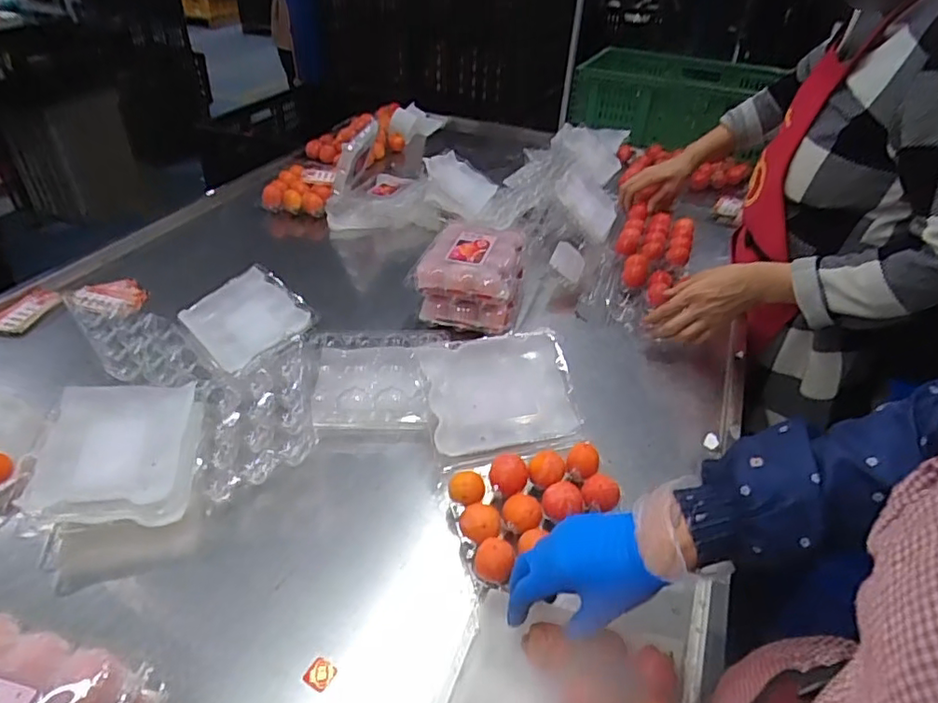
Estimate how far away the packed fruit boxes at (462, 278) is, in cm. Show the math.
Edge pixels: (463, 222), (464, 330)
True size ≈ 17.5 cm
Size in pixels = √((464 − 463)² + (330 − 222)²) = 108 px
Focal length ≈ 570 px
Depth = focal length × true size ÷ size in pixels = 570 × 17.5 ÷ 108 = 92.4 cm
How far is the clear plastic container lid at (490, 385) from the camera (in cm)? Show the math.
Edge pixels: (428, 404), (569, 379)
True size ≈ 18.4 cm
Size in pixels = √((569 − 428)² + (404 − 379)²) = 143 px
Depth = focal length × true size ÷ size in pixels = 570 × 18.4 ÷ 143 = 73.3 cm
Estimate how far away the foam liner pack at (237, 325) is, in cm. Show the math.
Edge pixels: (205, 350), (295, 293)
True size ≈ 16.0 cm
Size in pixels = √((295 − 205)² + (350 − 293)²) = 107 px
Depth = focal length × true size ÷ size in pixels = 570 × 16.0 ÷ 107 = 85.2 cm
